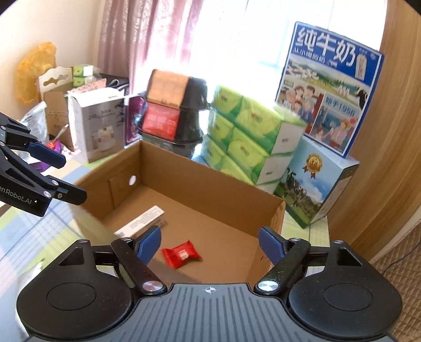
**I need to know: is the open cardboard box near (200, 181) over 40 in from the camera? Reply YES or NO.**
NO

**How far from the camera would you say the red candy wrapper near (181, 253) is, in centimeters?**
It's 34.7 cm away.

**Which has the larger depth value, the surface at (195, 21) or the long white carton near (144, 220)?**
That would be the surface at (195, 21).

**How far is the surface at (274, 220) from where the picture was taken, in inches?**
13.4 in or so.

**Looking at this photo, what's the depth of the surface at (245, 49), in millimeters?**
Around 1258 mm.

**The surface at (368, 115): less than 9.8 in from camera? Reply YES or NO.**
NO

